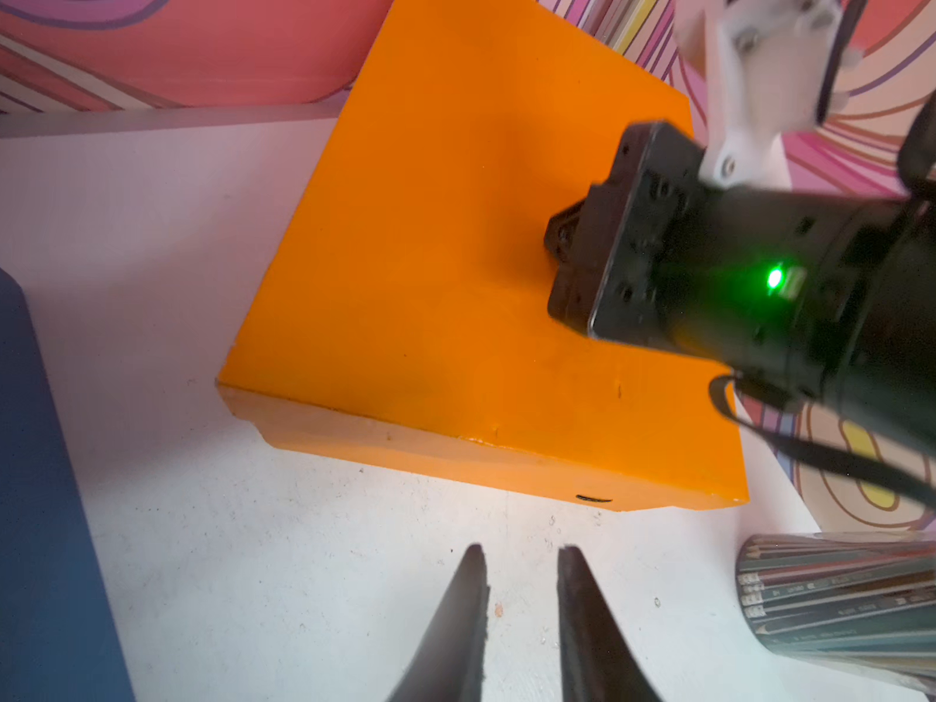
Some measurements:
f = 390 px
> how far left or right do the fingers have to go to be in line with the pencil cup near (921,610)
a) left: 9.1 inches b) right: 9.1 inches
b)
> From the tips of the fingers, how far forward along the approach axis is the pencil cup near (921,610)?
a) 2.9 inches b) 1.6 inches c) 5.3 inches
a)
